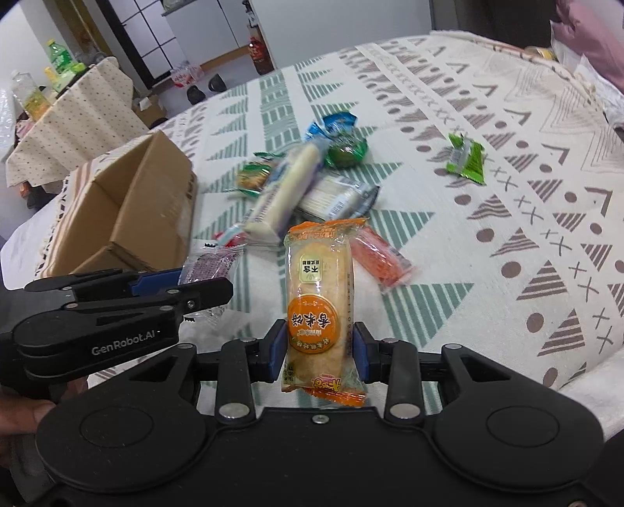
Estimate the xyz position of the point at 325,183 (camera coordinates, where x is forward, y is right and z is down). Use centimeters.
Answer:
(28.4, 0.5, -7.2)

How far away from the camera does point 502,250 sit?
0.698 feet

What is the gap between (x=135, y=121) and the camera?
0.809 m

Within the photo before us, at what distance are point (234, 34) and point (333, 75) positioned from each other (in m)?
2.378

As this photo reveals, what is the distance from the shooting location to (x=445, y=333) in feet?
0.643

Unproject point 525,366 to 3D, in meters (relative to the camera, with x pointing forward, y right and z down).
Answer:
(0.162, 0.150, 0.080)

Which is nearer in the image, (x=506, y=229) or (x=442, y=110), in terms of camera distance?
(x=506, y=229)

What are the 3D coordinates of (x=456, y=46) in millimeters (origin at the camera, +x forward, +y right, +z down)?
(426, 276, -426)

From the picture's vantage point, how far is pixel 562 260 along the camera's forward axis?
0.597 feet

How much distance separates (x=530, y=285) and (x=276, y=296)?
0.710 feet

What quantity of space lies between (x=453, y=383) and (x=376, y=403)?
12.0cm

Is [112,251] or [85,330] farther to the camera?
[112,251]

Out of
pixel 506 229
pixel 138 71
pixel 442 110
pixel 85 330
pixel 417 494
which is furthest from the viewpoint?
pixel 138 71

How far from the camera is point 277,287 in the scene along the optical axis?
0.261 meters

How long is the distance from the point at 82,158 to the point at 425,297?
104.2 centimetres

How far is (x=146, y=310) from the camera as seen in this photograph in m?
0.120

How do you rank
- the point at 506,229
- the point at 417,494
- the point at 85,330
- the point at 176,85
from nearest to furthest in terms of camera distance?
the point at 417,494
the point at 85,330
the point at 506,229
the point at 176,85

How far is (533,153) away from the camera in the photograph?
0.260 metres

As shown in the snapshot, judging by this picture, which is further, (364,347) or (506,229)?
(506,229)

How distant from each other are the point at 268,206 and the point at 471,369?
0.718 feet

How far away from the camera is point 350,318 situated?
0.133 metres

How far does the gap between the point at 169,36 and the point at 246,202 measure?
3265 mm

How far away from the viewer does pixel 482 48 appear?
1.272 feet
